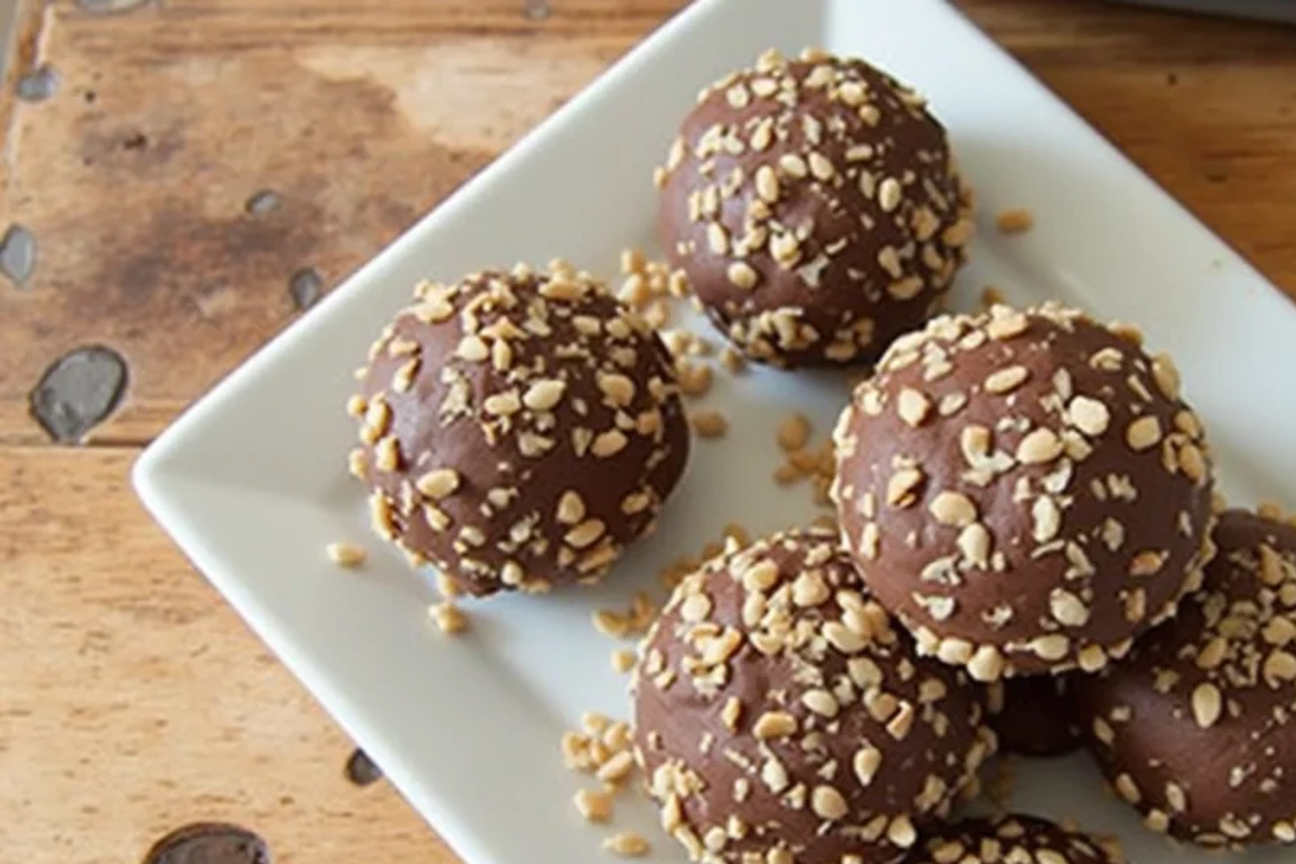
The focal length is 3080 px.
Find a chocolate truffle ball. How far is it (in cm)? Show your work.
Pixel: (1026, 489)
Opposite edges: (856, 386), (1190, 587)
Size in pixels = √((1190 − 856)² + (587 − 386)²) = 390 px
Actual size ≈ 4.1 cm
Depth = focal length × actual size ÷ size in pixels = 3080 × 4.1 ÷ 390 = 32.4 cm
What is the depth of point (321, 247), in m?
0.403
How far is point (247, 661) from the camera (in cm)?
37.6
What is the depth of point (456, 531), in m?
0.346
